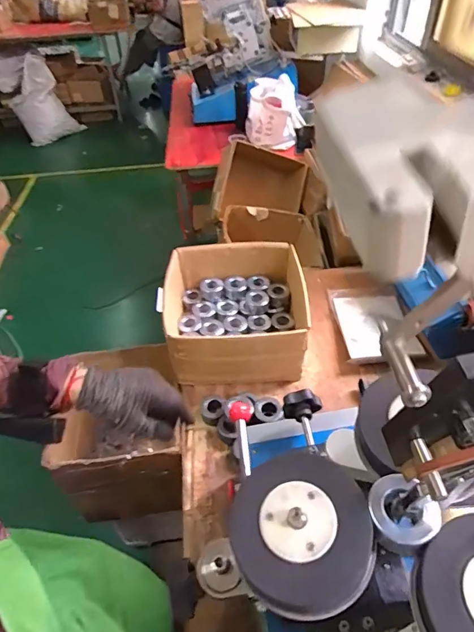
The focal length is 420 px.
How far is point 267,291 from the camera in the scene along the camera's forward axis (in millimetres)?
1112

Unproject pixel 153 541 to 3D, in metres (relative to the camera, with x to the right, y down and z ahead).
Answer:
(-0.258, 0.696, 1.282)

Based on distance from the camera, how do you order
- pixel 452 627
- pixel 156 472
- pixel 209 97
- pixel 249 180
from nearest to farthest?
pixel 452 627, pixel 156 472, pixel 249 180, pixel 209 97

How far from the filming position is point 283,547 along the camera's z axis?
37.7 centimetres

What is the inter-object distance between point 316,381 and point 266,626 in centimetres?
55.7

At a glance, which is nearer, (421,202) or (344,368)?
(421,202)

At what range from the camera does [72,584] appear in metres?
0.518

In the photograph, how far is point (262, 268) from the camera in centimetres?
112.7

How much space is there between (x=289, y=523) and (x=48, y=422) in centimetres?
27.8

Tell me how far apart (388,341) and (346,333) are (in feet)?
2.817

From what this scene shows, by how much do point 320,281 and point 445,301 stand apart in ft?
3.379

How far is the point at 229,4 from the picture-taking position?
1903 millimetres

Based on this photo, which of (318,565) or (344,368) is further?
(344,368)

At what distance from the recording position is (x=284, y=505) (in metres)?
0.400

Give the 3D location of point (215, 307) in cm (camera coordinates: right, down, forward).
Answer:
(-5.9, -2.2, 112.8)

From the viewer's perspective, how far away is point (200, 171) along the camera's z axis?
5.828 feet

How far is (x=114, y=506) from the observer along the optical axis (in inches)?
39.90

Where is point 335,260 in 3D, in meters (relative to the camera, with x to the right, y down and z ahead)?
(0.319, -0.181, 1.348)

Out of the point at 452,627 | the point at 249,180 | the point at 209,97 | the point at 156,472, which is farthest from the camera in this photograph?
the point at 209,97

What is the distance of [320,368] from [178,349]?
36.4cm

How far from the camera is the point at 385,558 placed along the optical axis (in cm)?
51.7

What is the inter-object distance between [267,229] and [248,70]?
1.001 m
